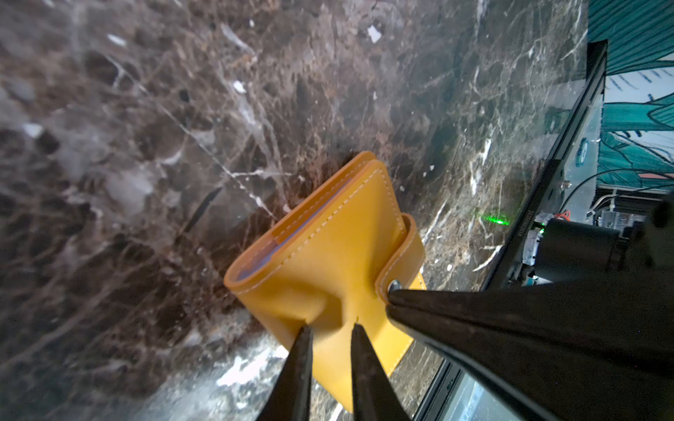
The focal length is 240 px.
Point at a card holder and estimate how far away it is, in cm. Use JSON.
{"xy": [314, 274], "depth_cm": 8.6}
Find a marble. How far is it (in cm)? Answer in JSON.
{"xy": [181, 113], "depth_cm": 7.1}
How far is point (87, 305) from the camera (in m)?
0.066
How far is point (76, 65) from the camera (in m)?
0.057
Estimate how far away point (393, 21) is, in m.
0.111
